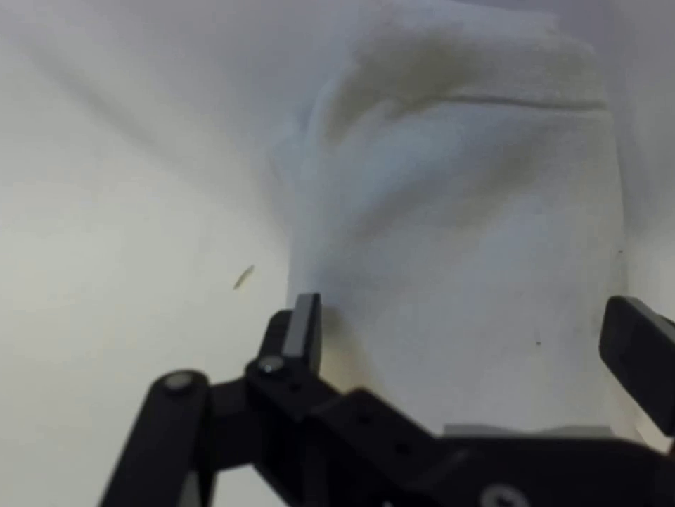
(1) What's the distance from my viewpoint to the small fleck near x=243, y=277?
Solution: 8 inches
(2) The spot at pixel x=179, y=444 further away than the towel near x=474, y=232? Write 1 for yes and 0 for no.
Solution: 0
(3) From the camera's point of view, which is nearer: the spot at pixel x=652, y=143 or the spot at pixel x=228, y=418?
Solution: the spot at pixel x=228, y=418
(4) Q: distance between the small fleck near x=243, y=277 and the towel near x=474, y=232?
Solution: 4 inches
